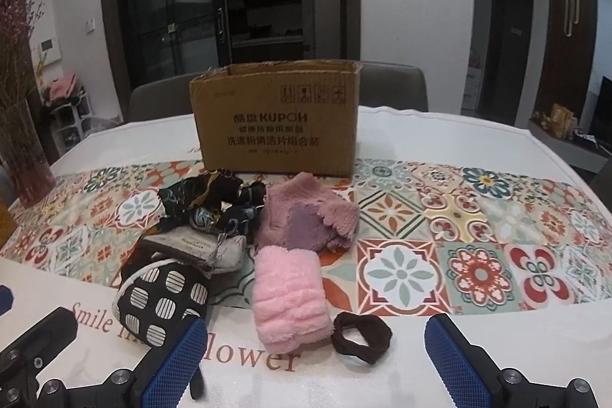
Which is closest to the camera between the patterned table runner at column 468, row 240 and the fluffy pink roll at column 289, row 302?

The fluffy pink roll

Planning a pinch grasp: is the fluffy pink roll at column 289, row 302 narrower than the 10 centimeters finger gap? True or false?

True

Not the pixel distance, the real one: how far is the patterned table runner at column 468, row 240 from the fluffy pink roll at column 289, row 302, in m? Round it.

0.23 meters

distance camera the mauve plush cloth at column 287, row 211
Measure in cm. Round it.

33 centimeters

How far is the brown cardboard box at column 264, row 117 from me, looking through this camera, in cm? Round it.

35 centimeters

